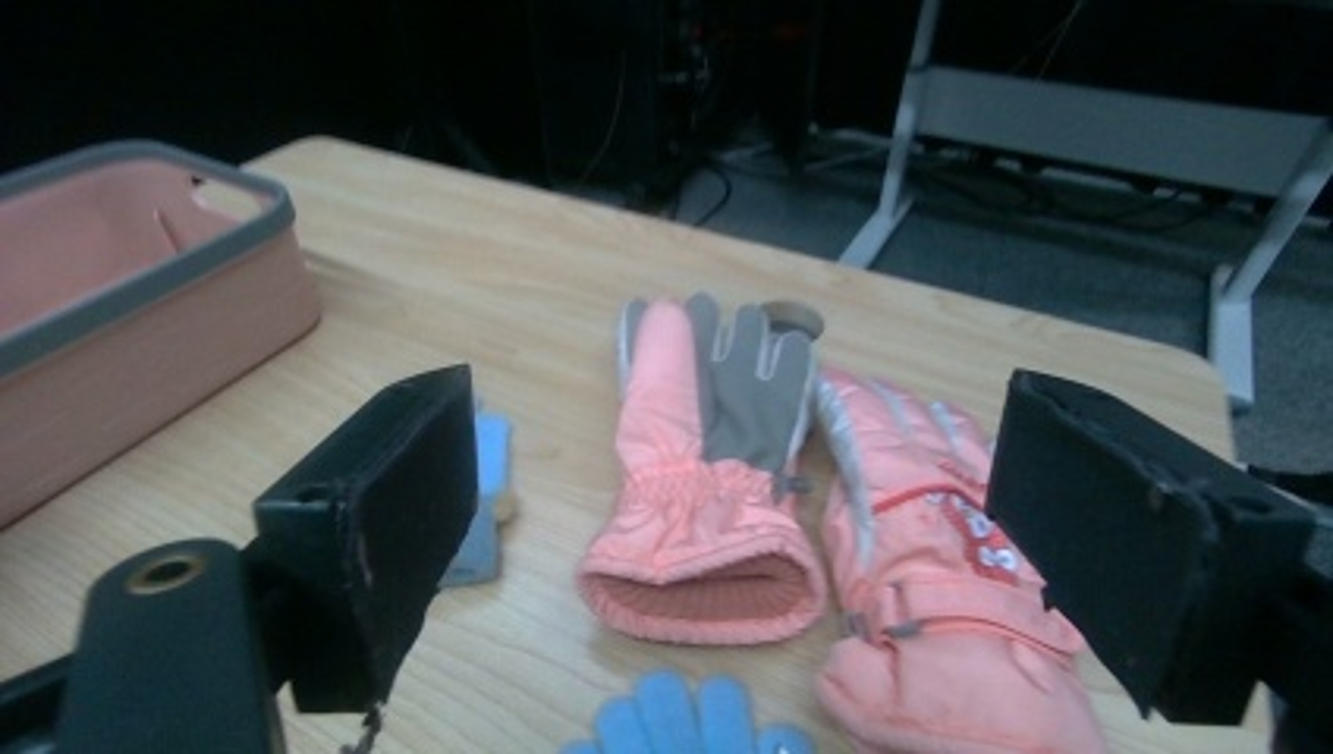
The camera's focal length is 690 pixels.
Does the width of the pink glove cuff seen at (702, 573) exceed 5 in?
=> Nope
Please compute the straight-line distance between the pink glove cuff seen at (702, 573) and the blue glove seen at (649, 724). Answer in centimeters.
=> 5.8 cm
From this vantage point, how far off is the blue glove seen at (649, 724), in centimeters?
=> 25.2 cm
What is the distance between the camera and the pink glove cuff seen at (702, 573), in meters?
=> 0.262 m
